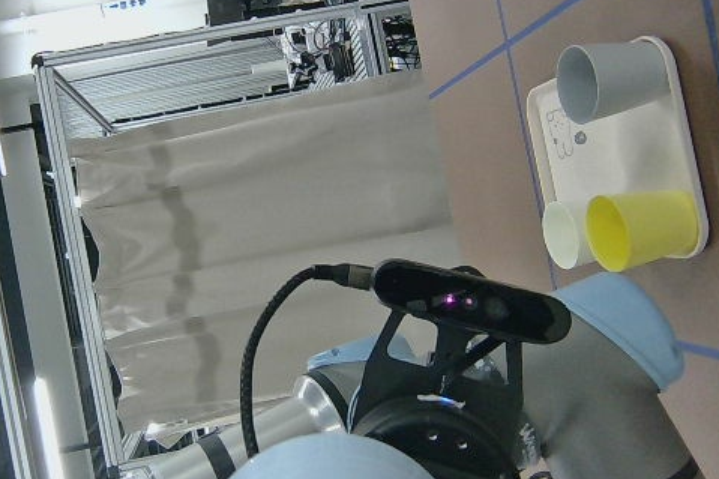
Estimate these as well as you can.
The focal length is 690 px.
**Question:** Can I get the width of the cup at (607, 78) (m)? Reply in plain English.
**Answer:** Width-wise, the cup at (607, 78) comes in at 0.065 meters.

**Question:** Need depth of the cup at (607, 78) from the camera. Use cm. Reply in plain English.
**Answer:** The camera is separated from the cup at (607, 78) by 63.7 centimeters.

